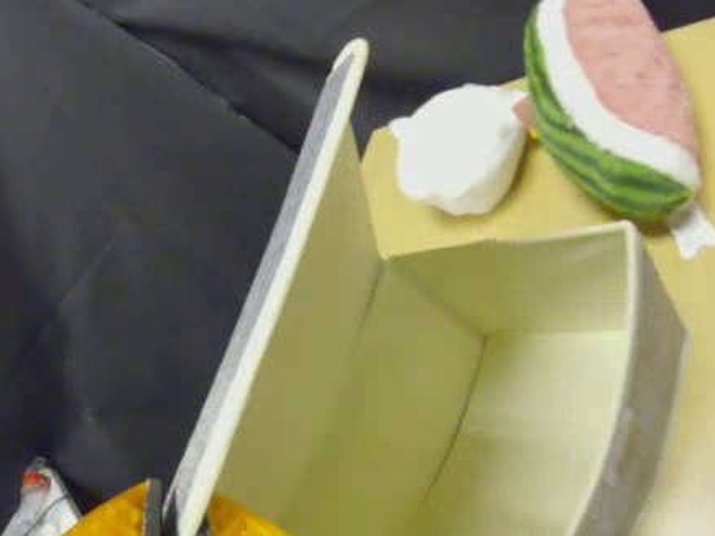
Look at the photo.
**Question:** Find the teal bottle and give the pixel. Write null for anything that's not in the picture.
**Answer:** null

**Question:** Is a watermelon-slice plush in the frame? (yes/no)
**Answer:** Yes

**Question:** Find the storage box. Give the pixel, then the depth in mm. Write null for anything that's not in the picture.
**Answer:** <526, 418>, 419mm

